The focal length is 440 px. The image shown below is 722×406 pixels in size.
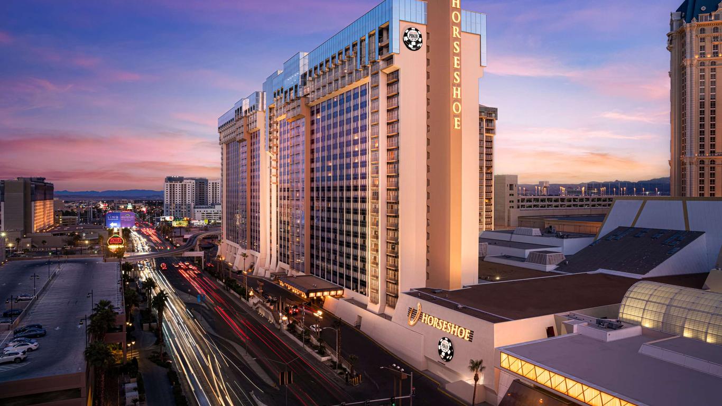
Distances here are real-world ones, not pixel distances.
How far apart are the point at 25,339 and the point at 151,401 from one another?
727 inches

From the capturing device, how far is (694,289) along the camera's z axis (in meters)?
60.9

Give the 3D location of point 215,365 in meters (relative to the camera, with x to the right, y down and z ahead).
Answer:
(-24.18, 26.99, 73.38)

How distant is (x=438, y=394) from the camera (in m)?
61.9

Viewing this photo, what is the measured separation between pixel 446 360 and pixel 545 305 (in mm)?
17816

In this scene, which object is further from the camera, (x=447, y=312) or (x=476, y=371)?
(x=447, y=312)

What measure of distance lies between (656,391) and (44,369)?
64.5 meters

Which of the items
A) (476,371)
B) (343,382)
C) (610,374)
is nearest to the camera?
(610,374)

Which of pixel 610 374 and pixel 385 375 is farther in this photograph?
pixel 385 375

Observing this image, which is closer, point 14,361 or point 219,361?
point 14,361

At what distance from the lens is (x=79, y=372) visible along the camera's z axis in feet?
161

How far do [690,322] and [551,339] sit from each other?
17715mm

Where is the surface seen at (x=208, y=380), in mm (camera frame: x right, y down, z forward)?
(-23445, 27265, 67938)

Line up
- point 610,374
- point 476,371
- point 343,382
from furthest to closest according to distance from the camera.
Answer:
point 343,382, point 476,371, point 610,374

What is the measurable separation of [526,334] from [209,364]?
50971mm

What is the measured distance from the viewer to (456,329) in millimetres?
65062

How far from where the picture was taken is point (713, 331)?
177ft

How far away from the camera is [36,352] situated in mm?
56406

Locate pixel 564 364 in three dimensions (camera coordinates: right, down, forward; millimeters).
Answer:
(22465, 17849, 48844)

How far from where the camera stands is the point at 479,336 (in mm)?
60781

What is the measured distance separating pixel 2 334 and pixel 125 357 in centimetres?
1849

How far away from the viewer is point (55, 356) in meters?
55.0

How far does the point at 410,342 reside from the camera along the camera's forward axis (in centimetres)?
7431
